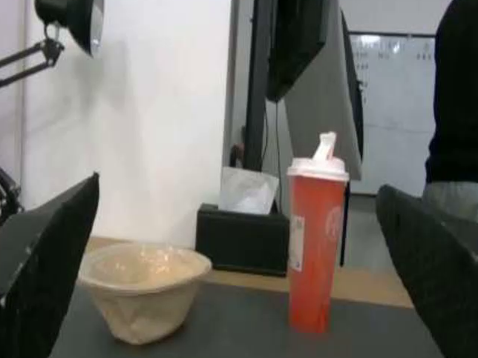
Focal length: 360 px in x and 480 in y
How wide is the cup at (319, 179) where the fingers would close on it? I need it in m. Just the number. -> 0.070
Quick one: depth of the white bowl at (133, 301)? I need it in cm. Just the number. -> 41.1
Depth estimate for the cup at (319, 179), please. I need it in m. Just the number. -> 0.487
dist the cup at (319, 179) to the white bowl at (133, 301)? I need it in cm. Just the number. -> 26.9
